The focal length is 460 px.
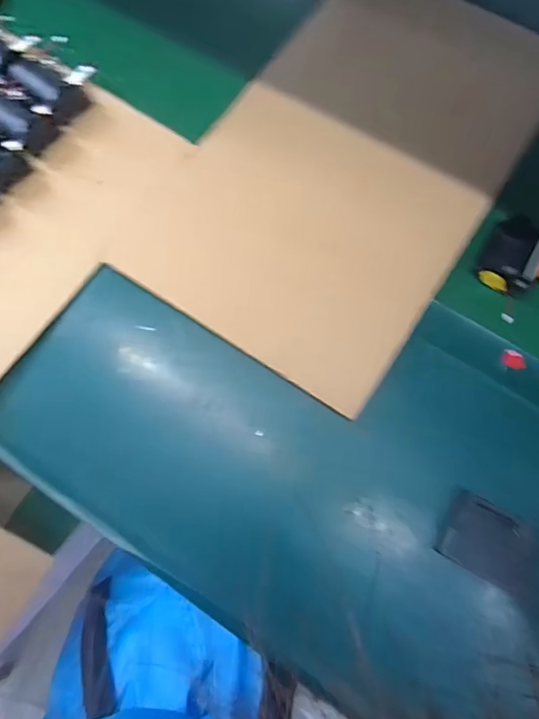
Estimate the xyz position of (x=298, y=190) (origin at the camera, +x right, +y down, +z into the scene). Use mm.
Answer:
(30, -182, 496)

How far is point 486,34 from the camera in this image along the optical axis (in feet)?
1.74

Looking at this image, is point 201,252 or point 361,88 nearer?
point 201,252

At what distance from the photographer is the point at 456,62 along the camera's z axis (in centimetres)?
55.9

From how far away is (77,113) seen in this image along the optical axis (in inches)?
19.94

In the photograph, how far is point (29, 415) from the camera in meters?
0.44

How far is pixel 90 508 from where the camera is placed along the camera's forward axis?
41.9 cm

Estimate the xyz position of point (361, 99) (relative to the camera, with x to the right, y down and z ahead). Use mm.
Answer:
(122, -348, 624)

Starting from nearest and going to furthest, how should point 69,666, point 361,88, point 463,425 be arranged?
point 463,425 → point 69,666 → point 361,88

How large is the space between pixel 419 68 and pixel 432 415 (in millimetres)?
445

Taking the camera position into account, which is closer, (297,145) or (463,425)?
(463,425)

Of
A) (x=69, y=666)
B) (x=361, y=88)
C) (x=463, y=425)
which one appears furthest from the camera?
(x=361, y=88)

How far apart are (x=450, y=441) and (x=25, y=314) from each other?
0.43 m

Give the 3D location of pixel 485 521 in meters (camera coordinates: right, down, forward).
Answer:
(0.182, 0.137, 0.391)

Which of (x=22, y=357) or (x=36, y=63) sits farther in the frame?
(x=36, y=63)

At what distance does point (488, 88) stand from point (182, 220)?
38.7 centimetres

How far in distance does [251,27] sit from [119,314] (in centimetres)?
51.9

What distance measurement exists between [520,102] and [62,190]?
0.51 m

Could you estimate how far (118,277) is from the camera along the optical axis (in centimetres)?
46.4

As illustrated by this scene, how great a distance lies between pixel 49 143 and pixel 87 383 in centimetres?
27.2

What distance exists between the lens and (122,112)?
503 millimetres

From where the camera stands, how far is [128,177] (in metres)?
0.49

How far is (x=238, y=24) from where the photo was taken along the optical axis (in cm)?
69.2
